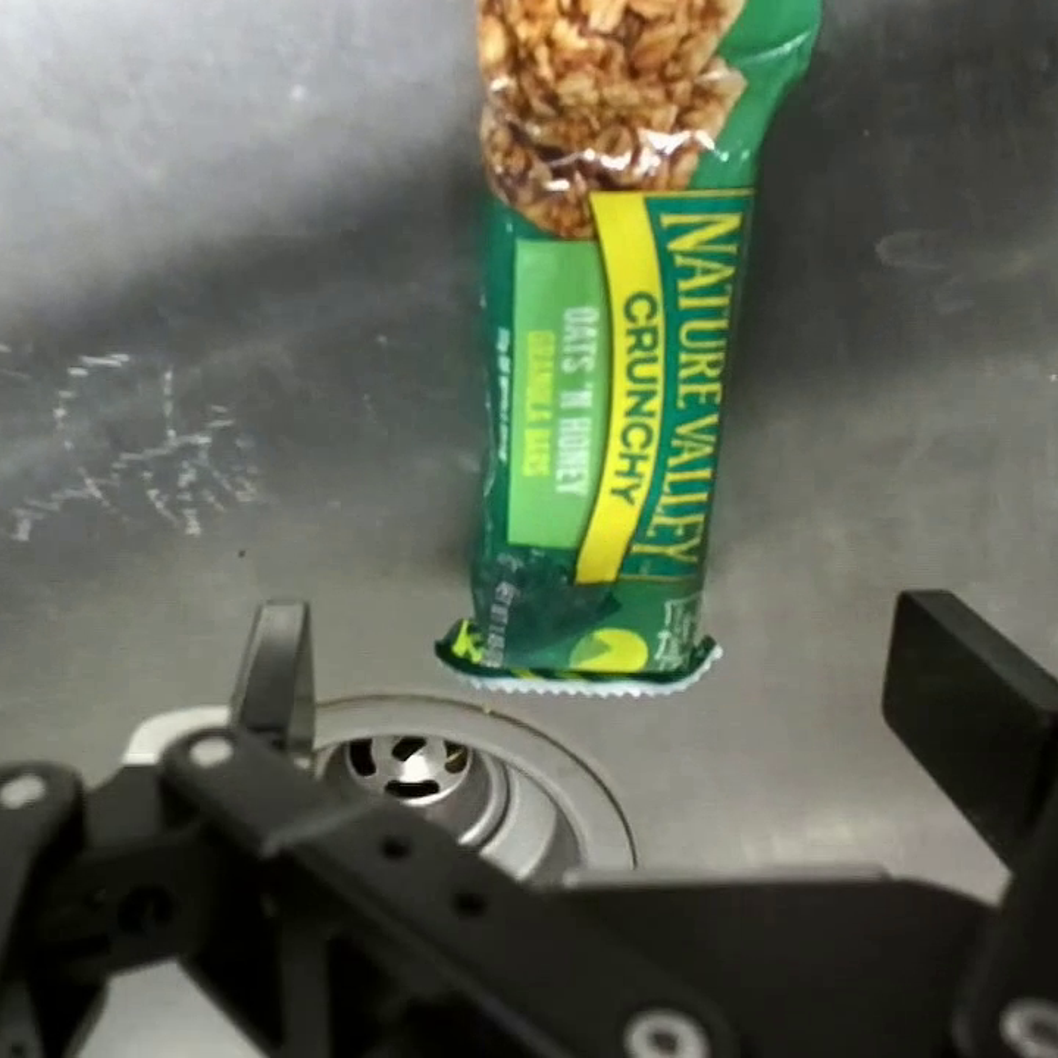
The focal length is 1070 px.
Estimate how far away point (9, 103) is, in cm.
17.7
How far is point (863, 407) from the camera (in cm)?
19.9
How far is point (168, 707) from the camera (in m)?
0.237
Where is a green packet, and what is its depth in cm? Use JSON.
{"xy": [613, 240], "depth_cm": 16.2}
